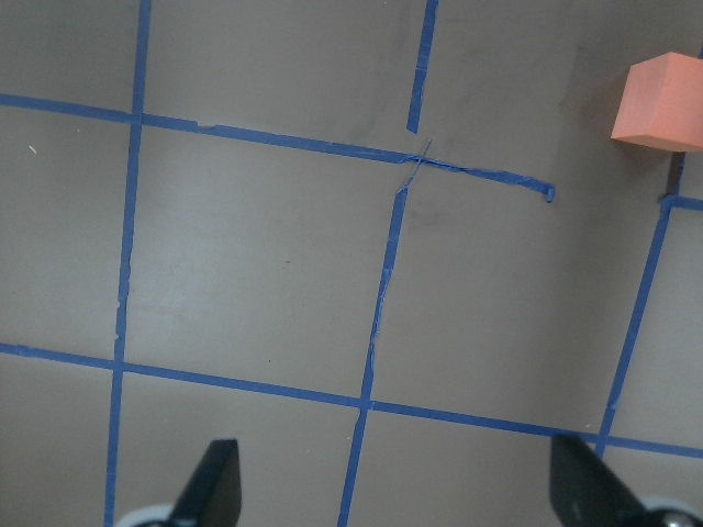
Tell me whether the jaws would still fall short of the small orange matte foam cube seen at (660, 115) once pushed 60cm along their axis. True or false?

False.

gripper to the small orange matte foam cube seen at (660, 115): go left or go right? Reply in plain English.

It's right for the small orange matte foam cube seen at (660, 115).

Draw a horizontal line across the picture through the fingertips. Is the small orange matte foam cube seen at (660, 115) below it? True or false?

False.

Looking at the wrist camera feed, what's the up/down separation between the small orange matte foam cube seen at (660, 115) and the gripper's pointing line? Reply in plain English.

14.8cm up in the wrist view.

